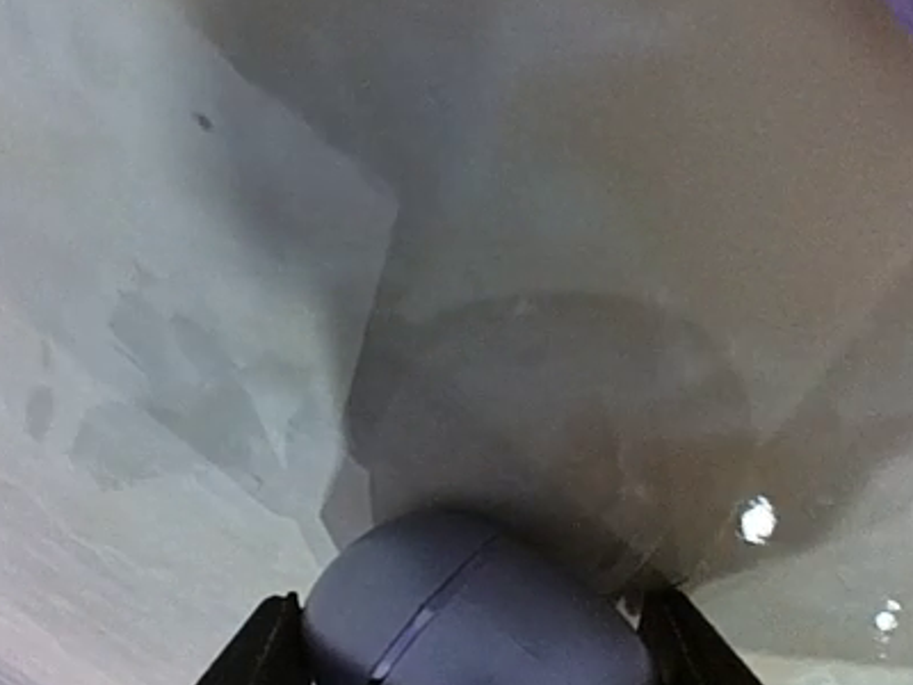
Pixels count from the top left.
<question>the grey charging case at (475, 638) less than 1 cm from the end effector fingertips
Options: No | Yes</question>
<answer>No</answer>
